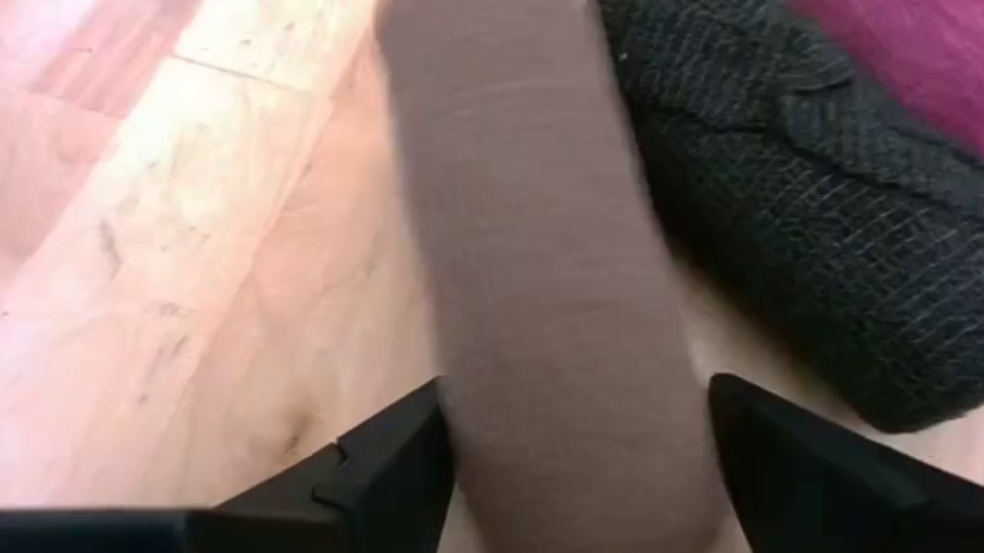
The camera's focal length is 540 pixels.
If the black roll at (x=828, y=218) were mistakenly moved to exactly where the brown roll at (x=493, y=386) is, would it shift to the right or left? left
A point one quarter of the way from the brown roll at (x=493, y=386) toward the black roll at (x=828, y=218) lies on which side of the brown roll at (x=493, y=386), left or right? right
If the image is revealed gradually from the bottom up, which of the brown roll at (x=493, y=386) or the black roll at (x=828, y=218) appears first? the brown roll
